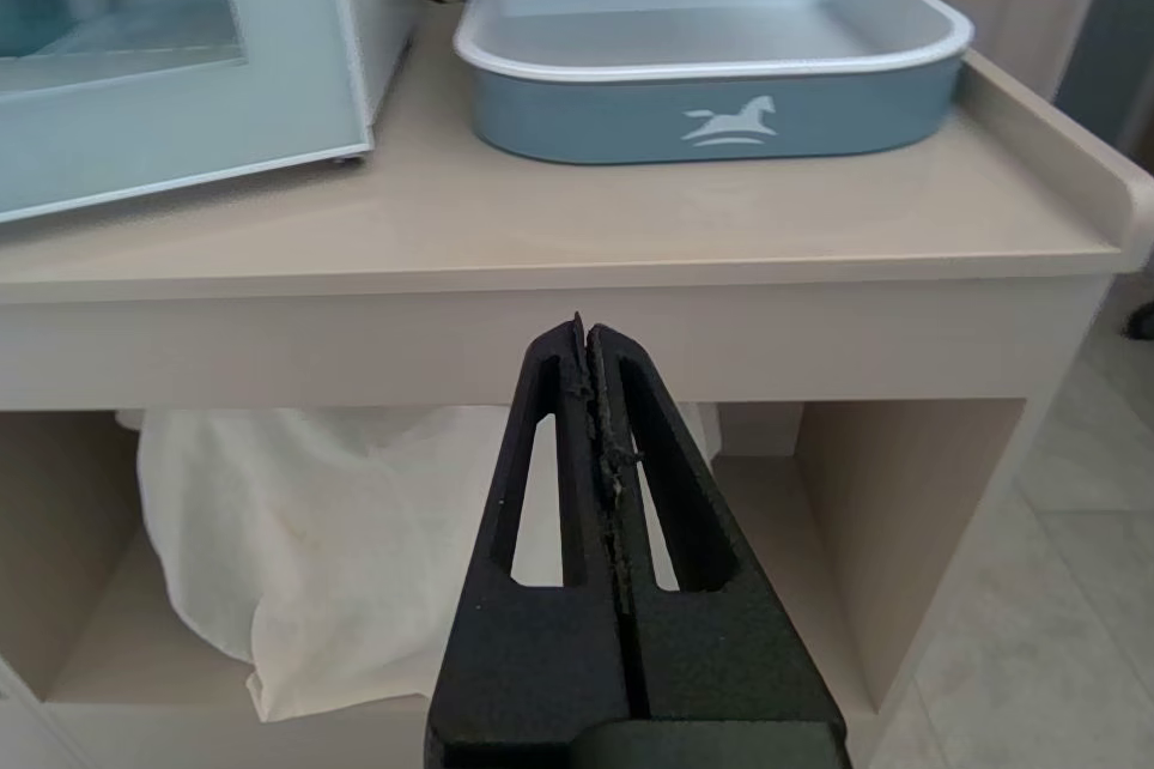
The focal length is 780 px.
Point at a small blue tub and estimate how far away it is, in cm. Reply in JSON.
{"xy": [733, 40], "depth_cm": 66.3}
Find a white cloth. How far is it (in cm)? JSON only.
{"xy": [311, 503], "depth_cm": 68.1}
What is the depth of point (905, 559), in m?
0.654
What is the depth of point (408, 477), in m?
0.660
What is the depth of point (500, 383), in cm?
47.0
